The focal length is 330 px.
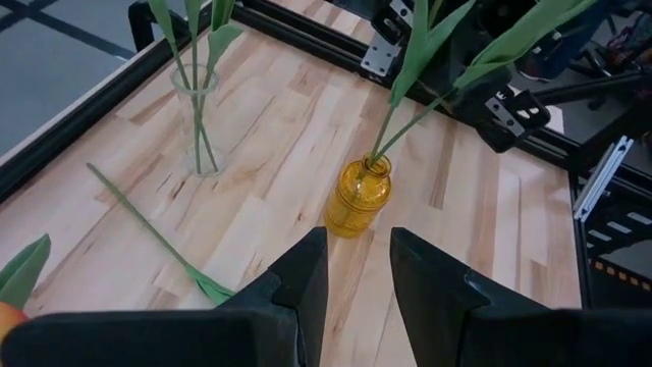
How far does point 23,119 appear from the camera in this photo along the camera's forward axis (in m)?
1.31

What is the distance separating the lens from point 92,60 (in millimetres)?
1553

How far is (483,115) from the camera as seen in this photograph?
12.45 inches

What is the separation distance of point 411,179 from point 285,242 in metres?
0.23

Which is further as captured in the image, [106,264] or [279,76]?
[279,76]

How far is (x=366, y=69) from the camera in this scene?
0.61m

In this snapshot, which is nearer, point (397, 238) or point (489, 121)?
point (397, 238)

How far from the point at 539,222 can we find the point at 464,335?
57.7cm

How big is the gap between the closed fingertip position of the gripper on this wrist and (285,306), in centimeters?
5.4

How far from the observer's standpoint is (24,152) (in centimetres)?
37.8

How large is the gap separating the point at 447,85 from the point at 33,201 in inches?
17.73

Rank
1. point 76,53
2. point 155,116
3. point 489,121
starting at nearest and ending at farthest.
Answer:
point 489,121 < point 155,116 < point 76,53

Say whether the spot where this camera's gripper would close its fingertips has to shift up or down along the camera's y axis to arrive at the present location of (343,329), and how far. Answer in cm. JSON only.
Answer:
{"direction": "down", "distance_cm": 14.5}

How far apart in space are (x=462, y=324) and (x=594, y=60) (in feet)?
11.44

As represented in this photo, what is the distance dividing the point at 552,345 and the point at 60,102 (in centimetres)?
183.0

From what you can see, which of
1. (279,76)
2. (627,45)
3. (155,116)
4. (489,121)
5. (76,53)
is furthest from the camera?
(627,45)

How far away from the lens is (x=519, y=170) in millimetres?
594

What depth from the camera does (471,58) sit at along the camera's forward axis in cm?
27.3

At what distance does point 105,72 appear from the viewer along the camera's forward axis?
60.10 inches

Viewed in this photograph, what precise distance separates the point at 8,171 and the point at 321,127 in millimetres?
391

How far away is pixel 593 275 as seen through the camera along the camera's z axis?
514mm

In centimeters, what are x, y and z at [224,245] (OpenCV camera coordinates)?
(-12.6, 7.0, 39.6)

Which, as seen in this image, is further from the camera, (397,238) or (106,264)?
(106,264)

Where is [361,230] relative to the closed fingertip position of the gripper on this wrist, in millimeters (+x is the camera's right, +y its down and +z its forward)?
(32, 39, 322)

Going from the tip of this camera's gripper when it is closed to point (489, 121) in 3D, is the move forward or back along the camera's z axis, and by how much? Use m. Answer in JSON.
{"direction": "forward", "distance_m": 0.210}

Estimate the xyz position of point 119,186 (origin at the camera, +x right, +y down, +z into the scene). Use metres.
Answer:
(-0.257, -0.001, 0.402)

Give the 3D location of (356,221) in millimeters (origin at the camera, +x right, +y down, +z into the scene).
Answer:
(33, 43, 404)
